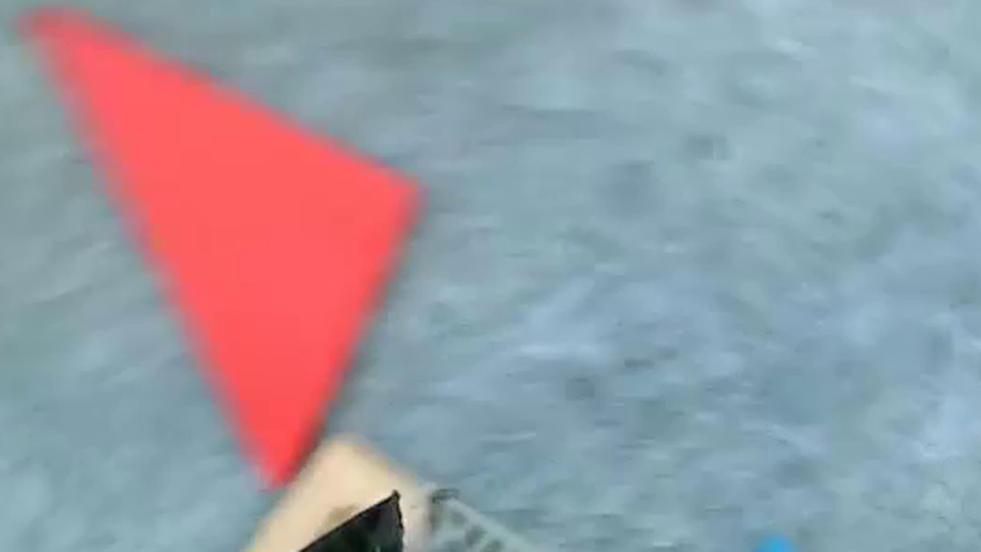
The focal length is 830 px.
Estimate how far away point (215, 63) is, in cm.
15.5
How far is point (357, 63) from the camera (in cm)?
15.3
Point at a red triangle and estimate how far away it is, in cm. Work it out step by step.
Position in the image: (272, 229)
Opposite edges: (149, 253), (344, 151)
Size in the image = √((344 - 149)² + (253 - 151)²) = 220 px
Real size ≈ 4.5 cm
Distance from the camera = focal length · real size / size in the image = 830 · 4.5 / 220 = 17.0 cm
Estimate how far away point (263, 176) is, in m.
0.16
